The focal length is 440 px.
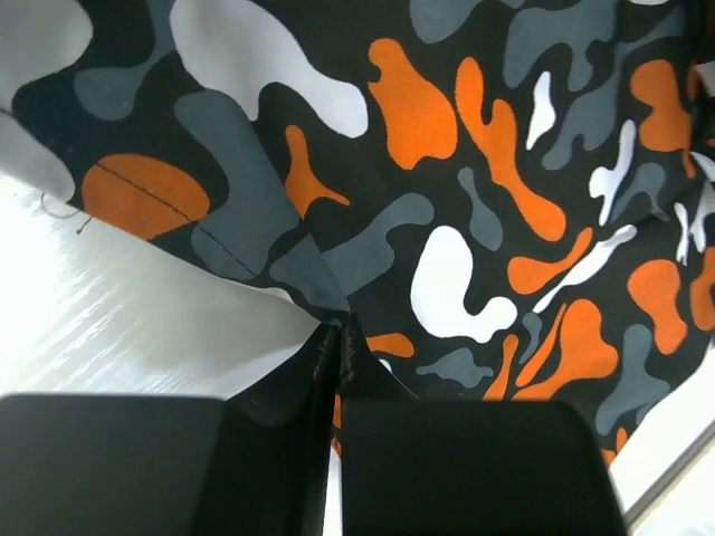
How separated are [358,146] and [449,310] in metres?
0.07

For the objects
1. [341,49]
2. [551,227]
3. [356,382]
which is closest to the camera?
[356,382]

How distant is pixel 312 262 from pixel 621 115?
0.13m

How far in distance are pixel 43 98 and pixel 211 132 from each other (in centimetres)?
3.6

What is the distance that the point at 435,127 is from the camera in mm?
137

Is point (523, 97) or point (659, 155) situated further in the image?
point (659, 155)

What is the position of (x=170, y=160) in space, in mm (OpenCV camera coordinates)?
(-47, -28, 110)

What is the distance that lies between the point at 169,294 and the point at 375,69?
0.09 metres

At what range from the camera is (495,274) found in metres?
0.17

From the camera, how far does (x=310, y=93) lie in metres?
0.12

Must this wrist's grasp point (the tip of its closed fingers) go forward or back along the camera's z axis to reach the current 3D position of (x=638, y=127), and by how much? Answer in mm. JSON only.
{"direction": "forward", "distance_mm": 24}

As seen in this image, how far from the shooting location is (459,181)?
0.484 ft

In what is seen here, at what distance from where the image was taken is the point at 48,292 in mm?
108

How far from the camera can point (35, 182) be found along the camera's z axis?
99 millimetres

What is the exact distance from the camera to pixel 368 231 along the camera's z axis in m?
0.14

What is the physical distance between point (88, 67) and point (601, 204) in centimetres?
18.1

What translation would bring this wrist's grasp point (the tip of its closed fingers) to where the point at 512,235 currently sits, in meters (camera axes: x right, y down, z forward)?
(0.065, -0.031, 0.017)

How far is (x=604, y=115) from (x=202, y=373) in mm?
170

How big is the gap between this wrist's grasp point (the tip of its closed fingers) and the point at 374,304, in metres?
0.01

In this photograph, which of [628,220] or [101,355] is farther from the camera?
[628,220]

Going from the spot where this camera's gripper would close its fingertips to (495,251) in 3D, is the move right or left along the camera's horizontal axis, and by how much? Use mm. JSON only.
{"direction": "right", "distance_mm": 58}

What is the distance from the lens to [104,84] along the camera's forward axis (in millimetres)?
98

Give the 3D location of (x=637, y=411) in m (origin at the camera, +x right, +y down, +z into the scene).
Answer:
(0.144, 0.072, 0.223)

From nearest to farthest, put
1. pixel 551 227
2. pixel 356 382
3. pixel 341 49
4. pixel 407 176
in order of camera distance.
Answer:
1. pixel 356 382
2. pixel 341 49
3. pixel 407 176
4. pixel 551 227

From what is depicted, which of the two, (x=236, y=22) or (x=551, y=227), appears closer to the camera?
(x=236, y=22)

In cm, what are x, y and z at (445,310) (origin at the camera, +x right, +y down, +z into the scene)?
(3.3, 1.4, 16.4)

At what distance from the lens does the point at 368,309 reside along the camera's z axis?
0.15 metres
